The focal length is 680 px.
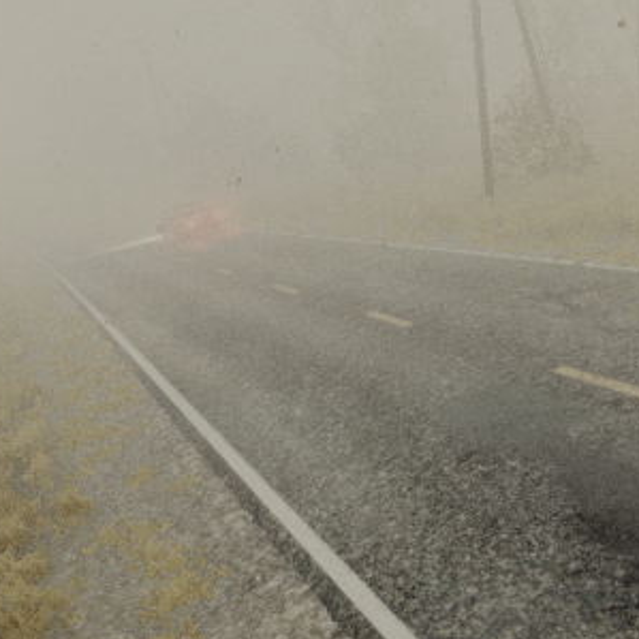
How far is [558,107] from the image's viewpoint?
26943mm

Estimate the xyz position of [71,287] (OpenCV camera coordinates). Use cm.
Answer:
(-908, -108, 2737)

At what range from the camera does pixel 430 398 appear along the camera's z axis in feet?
27.0

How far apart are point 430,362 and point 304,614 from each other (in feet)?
14.9

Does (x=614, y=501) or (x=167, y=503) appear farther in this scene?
(x=167, y=503)

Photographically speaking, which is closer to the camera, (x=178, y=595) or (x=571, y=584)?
(x=571, y=584)

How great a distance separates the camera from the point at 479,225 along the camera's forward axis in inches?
715

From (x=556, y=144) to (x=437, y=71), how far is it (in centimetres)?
1621

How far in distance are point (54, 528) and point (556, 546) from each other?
19.9ft

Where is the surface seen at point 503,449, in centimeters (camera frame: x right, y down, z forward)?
(185, 131, 657)

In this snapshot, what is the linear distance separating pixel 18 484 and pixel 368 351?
5.36 m

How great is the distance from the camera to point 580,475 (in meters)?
5.74

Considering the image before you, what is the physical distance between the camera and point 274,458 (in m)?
8.14

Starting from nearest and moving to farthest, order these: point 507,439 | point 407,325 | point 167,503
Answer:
point 507,439
point 167,503
point 407,325

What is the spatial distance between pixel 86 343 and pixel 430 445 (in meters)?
12.9

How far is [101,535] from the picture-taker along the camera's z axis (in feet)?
25.4

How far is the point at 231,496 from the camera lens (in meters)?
7.86

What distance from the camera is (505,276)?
40.9 ft

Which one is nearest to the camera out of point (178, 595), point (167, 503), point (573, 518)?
point (573, 518)

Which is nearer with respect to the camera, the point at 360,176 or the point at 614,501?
the point at 614,501

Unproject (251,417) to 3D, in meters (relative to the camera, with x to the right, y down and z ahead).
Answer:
(-0.89, 1.38, 9.54)
